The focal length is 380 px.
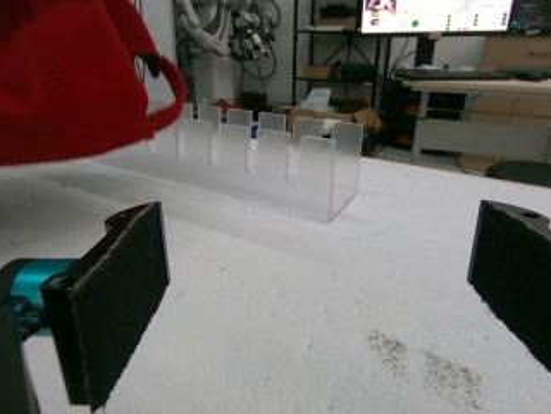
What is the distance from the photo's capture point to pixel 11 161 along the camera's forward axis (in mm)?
233

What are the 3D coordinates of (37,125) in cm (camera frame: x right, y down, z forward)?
(-14.3, -4.9, 22.4)

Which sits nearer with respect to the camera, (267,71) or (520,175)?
(520,175)

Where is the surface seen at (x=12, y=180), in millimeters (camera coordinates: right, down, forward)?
(-265, -27, 377)

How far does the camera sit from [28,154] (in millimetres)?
234

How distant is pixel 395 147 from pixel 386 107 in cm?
30.0

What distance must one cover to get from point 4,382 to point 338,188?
314 millimetres

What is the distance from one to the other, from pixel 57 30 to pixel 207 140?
136 mm

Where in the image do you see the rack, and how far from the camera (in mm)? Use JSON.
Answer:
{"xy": [259, 163], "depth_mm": 309}

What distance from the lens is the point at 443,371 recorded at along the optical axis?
0.165 meters

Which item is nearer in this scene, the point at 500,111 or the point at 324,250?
the point at 324,250

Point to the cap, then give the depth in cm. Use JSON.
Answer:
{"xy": [26, 81], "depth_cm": 21.7}

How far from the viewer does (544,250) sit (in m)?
0.074

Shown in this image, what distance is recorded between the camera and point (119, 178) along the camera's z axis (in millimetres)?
384

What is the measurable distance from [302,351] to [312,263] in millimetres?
76

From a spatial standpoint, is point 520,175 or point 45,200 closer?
point 45,200

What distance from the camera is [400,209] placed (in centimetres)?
32.1

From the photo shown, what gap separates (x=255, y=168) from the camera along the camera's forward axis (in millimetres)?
313

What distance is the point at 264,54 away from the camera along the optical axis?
3119 millimetres
